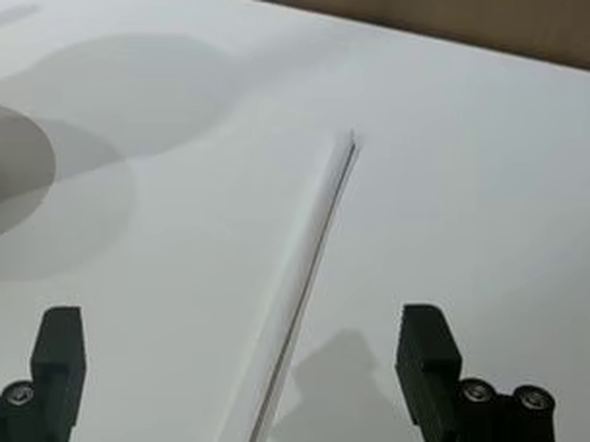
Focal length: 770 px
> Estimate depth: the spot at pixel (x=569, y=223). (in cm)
Roughly 34.7 cm.
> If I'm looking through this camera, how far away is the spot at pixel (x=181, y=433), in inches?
Roughly 9.7 in.
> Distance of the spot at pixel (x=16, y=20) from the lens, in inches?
Roughly 15.3 in.
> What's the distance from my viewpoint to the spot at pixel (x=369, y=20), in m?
Roughly 0.426 m.
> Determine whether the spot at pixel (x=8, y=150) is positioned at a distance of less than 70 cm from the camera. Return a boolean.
True
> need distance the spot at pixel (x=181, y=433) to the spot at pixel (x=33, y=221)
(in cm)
Roughly 10.7 cm.
